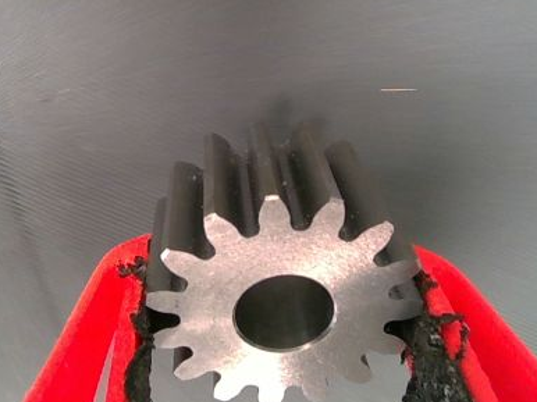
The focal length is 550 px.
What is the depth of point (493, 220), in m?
0.136
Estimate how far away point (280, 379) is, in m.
0.086
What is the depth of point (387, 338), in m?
0.083
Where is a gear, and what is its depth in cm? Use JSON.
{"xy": [299, 223], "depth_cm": 7.6}
